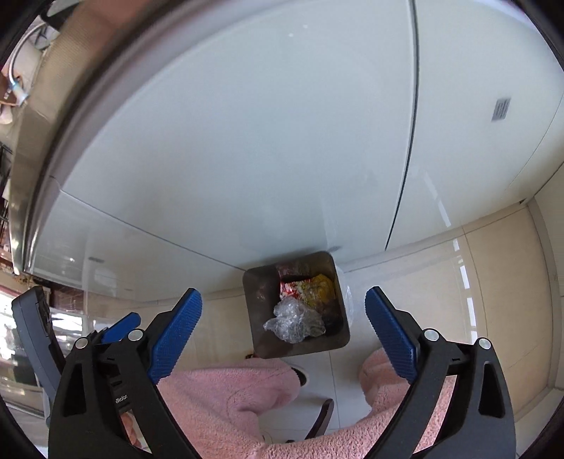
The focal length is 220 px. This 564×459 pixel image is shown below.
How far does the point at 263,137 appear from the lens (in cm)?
16.7

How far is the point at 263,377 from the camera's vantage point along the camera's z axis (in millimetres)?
471

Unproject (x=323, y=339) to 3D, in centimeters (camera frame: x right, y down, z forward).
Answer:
(9.3, 24.1, 44.2)

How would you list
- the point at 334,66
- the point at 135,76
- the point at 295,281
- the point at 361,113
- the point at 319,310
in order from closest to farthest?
the point at 135,76 → the point at 334,66 → the point at 361,113 → the point at 319,310 → the point at 295,281

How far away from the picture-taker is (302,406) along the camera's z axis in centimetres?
58.8

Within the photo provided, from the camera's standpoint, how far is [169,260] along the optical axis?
39.6cm

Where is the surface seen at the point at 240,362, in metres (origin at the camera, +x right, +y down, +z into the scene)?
(-0.114, 0.365, 0.521)

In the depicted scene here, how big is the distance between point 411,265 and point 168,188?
0.709 metres

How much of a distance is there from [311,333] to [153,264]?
0.395 m

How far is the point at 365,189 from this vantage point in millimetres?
266

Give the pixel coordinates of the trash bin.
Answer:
[296, 307]

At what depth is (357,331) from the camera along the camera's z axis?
626mm

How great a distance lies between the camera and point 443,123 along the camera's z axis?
15.6 centimetres

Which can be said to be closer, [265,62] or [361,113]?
[265,62]

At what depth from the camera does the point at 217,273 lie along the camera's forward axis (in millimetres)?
537

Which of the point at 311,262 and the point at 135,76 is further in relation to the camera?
the point at 311,262

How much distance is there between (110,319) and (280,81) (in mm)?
1787

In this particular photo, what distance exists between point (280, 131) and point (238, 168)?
57 mm
